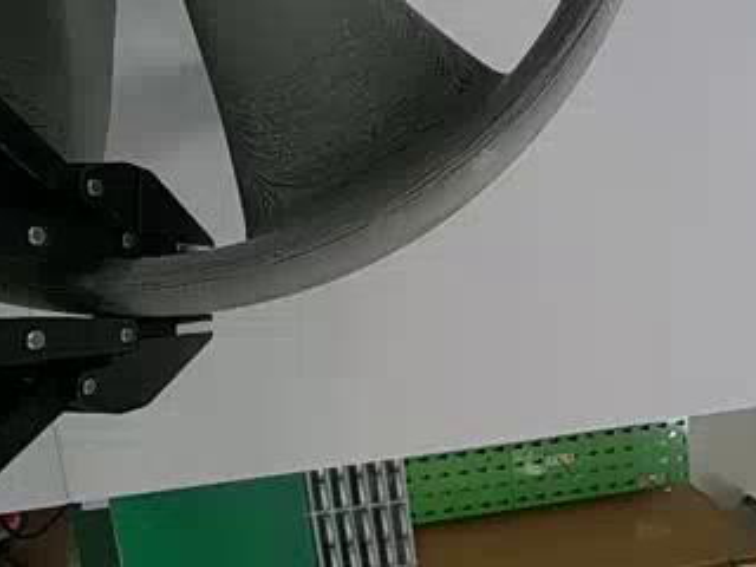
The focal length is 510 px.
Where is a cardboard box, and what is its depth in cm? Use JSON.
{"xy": [657, 528], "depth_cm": 120.2}
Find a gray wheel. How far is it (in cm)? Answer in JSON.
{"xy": [379, 124], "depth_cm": 14.2}
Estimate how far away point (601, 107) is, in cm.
36.8
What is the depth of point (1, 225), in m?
0.091
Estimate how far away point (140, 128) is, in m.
0.345
